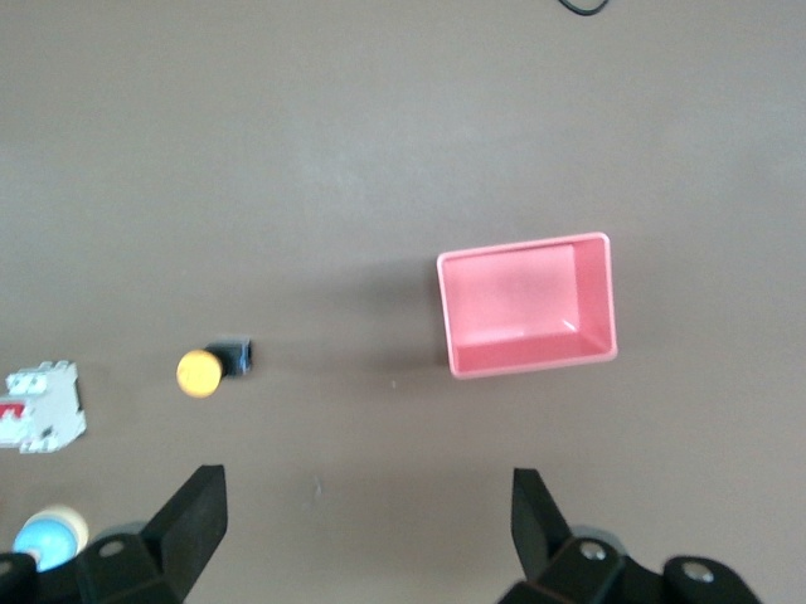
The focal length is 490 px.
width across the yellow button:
3.8 cm
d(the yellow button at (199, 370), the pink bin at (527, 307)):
31.0 cm
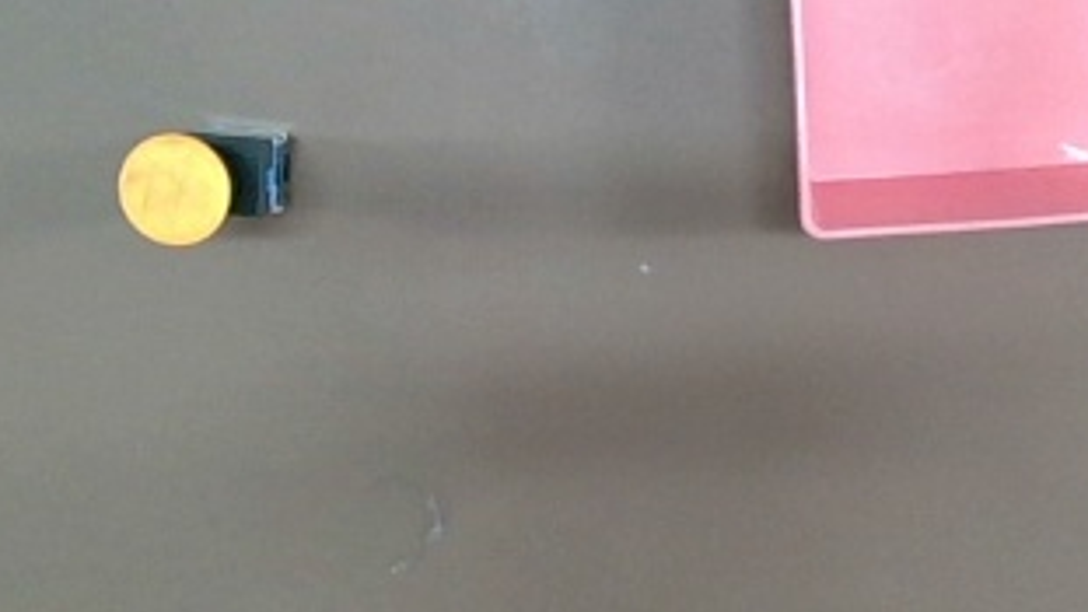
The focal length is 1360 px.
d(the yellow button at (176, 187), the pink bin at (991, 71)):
31.5 cm
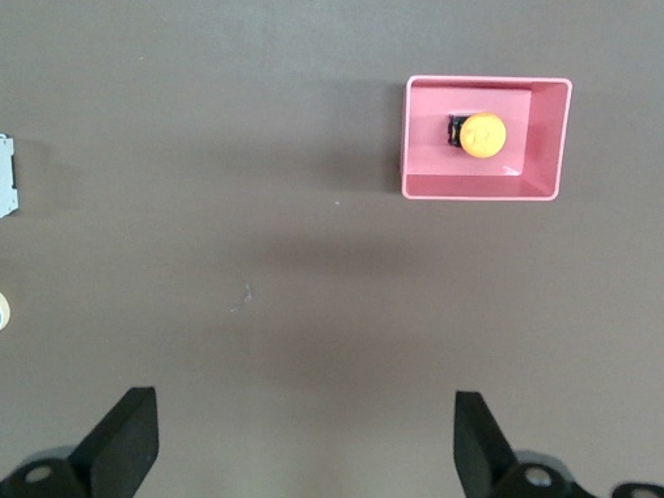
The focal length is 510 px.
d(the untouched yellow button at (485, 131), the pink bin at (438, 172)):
9.9 cm
